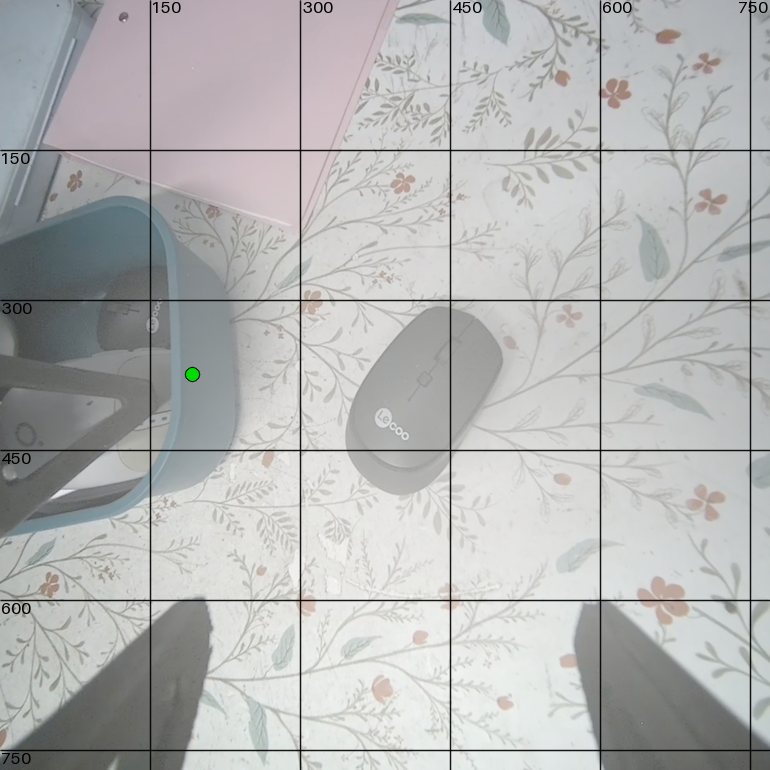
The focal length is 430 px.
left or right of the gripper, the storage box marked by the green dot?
left
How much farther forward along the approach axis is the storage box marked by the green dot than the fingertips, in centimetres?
about 13.6 centimeters
